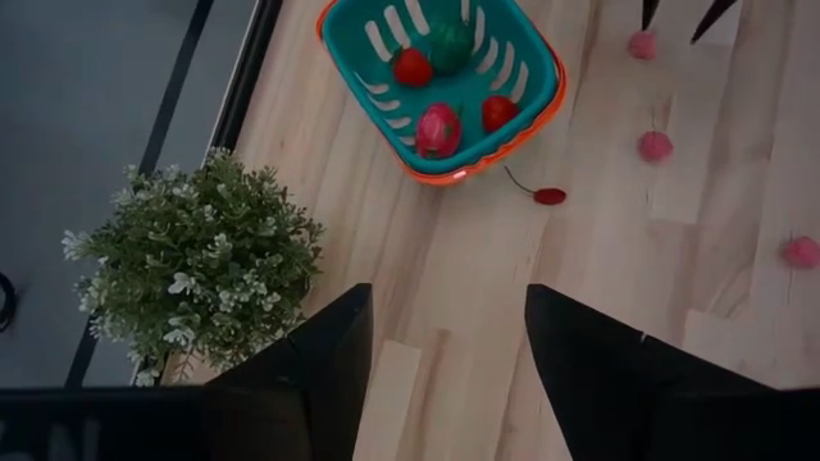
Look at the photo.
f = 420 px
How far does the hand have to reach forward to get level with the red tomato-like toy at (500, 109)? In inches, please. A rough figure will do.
Looks like 14 in.
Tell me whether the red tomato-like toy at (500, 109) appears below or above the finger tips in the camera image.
The red tomato-like toy at (500, 109) appears above the finger tips in the camera image.
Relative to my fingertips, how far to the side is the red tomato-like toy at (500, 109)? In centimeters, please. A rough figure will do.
For the red tomato-like toy at (500, 109): 8 cm to the right.
